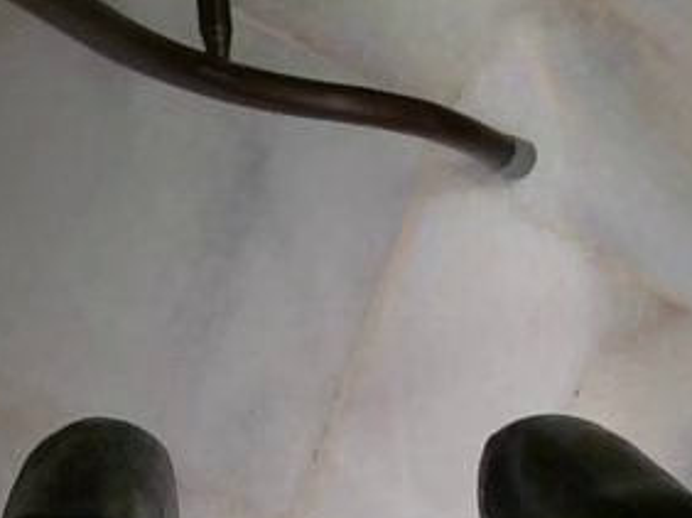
Where along the depth axis is the pale marble floor seen at <676, 119>, counting from the camera?
around 27.1 inches
Report the depth value at the spot at <251, 389>.
around 24.9 inches
Let me know the depth of the spot at <690, 506>.
around 3.0 inches
Can you tell how far the spot at <146, 126> is from the camera?
around 25.5 inches
